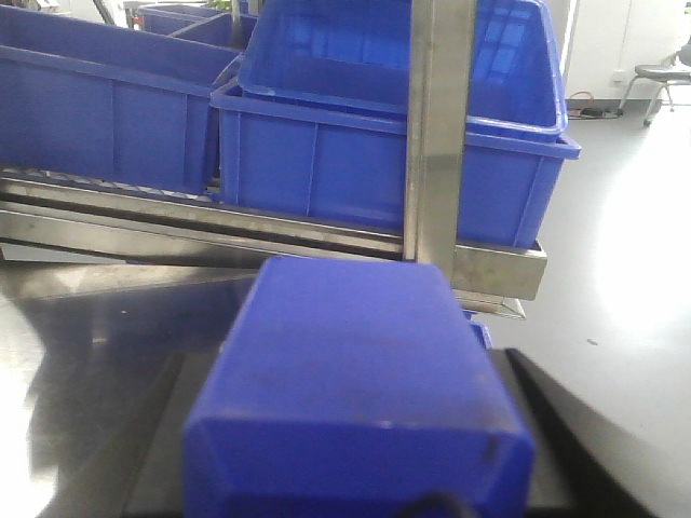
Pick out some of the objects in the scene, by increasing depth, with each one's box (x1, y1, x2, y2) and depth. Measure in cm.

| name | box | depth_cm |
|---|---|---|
| blue plastic bin | [212, 84, 580, 248] | 70.6 |
| metal shelf rack | [0, 0, 547, 317] | 70.8 |
| blue plastic bin | [0, 6, 236, 193] | 73.3 |
| blue plastic bin | [239, 0, 568, 142] | 95.4 |
| blue plastic bin | [170, 12, 257, 49] | 108.1 |

